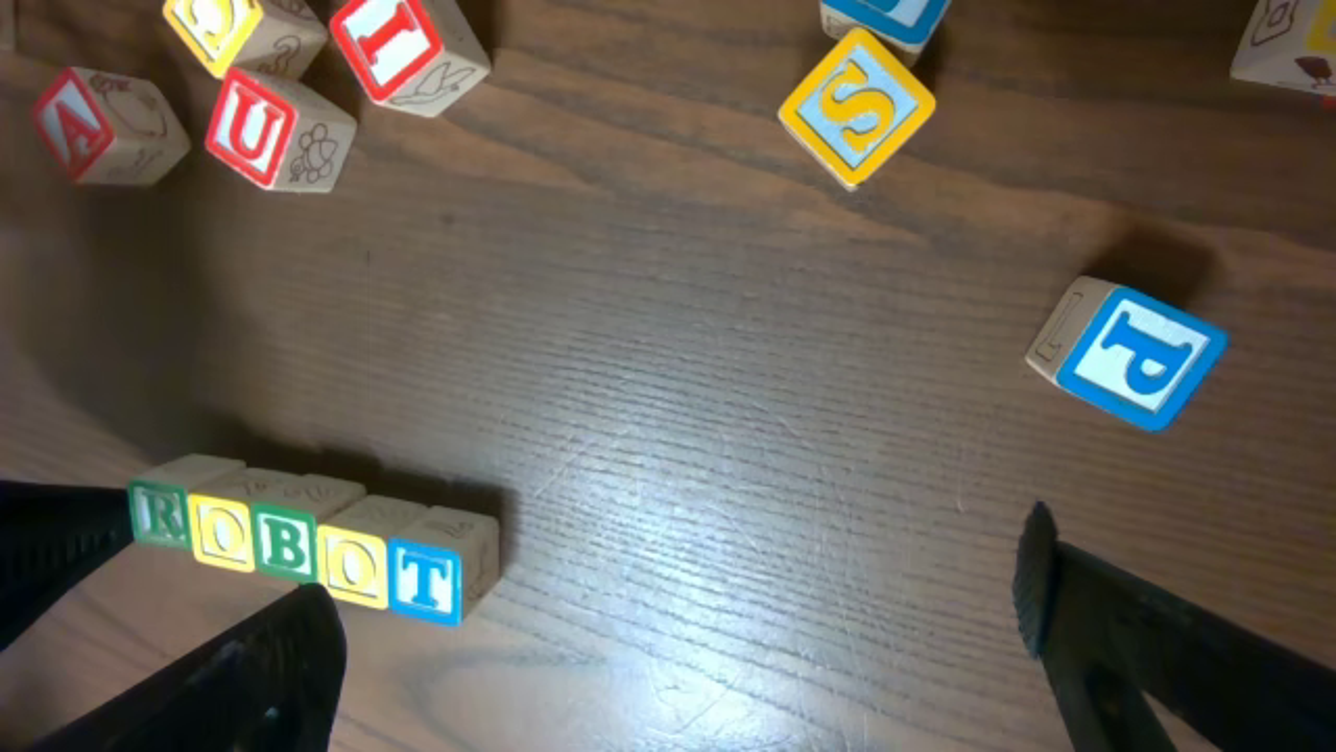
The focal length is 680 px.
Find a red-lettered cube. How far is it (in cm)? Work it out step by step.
Position in the image: (280, 134)
Edges: (259, 184), (298, 85)
Size in pixels = sqrt((298 - 259)**2 + (184 - 85)**2) = 106 px
Actual size ~ 3.5 cm
Depth = focal length * actual size / size in pixels = 680 * 3.5 / 106 = 22.5 cm
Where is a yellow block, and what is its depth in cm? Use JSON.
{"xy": [349, 552], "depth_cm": 24.8}
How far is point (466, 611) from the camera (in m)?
0.246
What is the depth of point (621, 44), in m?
0.214
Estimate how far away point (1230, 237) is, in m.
0.185
